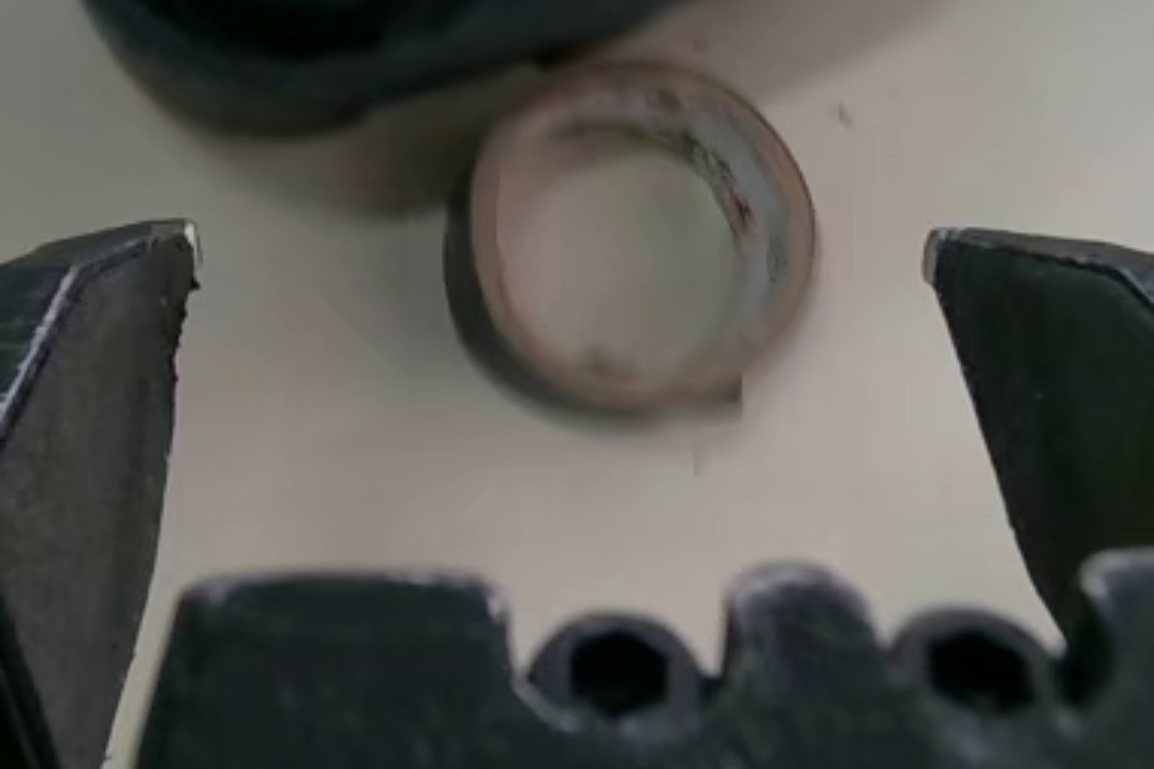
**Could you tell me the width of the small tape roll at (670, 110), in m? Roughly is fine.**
0.05

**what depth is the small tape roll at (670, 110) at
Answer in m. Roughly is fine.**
0.17

